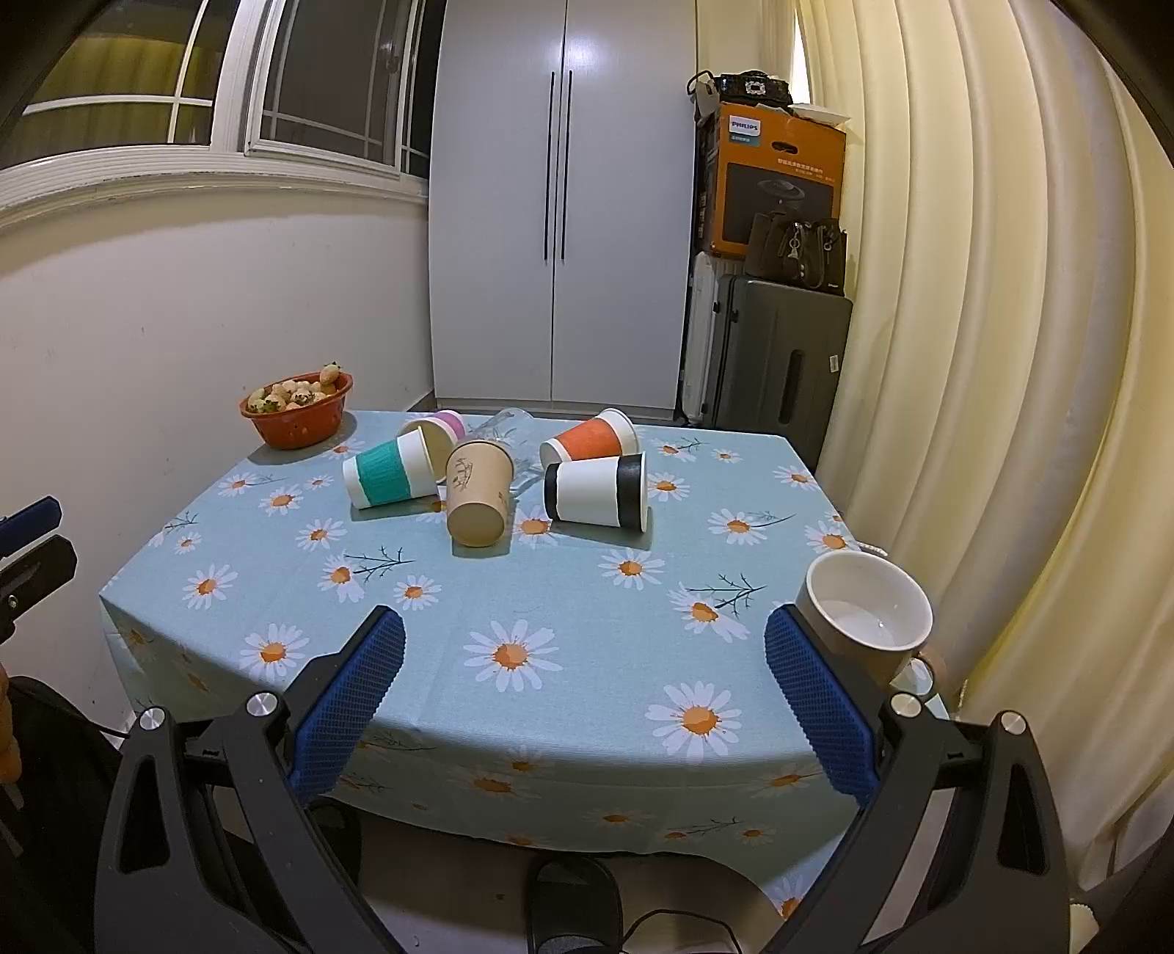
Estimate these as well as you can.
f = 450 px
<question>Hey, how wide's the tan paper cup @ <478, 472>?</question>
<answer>Approximately 5.5 cm.</answer>
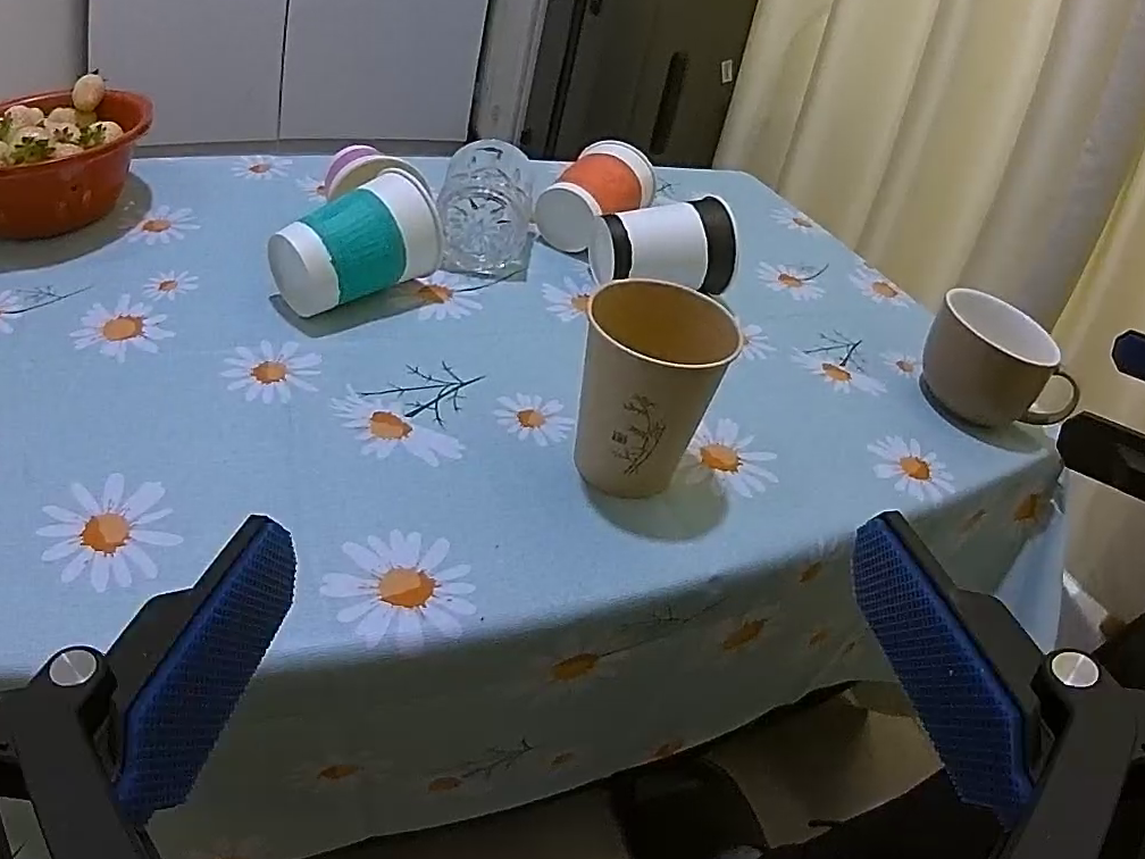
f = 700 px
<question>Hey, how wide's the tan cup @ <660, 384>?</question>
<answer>Approximately 5.7 cm.</answer>
